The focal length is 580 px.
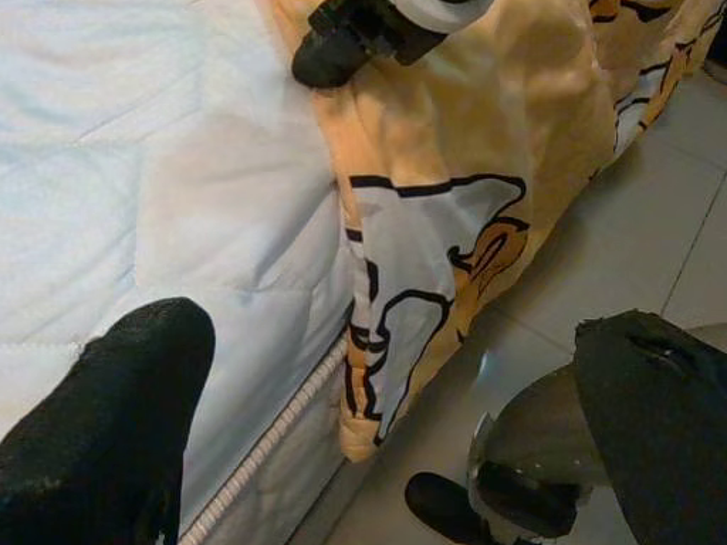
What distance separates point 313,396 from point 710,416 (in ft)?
0.90

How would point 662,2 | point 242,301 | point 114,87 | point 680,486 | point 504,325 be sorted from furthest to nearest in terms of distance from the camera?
point 504,325, point 662,2, point 114,87, point 242,301, point 680,486

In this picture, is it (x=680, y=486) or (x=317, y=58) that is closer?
(x=680, y=486)

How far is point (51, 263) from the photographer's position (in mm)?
252

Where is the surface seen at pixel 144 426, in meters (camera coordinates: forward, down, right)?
(0.071, 0.019, -0.027)

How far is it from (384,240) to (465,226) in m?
0.09

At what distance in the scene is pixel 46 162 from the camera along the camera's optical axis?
0.28 m

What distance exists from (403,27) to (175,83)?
0.432 feet

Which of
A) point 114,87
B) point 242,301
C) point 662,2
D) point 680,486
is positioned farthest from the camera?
point 662,2

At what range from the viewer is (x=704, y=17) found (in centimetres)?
80.0

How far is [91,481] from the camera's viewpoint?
0.06 metres

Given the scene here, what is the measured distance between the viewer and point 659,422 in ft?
0.25

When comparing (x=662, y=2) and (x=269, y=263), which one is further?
(x=662, y=2)

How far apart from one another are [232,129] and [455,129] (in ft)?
0.42

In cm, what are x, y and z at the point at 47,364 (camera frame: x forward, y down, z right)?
(23.2, 3.8, -13.0)

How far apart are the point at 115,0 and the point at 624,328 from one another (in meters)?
0.36

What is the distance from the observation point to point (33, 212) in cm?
26.4

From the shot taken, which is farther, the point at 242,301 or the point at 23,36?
the point at 23,36

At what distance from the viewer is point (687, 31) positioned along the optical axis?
0.79 metres

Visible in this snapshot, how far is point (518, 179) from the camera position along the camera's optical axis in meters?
0.42

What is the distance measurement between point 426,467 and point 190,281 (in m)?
0.64

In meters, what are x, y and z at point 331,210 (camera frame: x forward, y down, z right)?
(0.301, -0.032, -0.017)

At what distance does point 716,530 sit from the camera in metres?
0.07
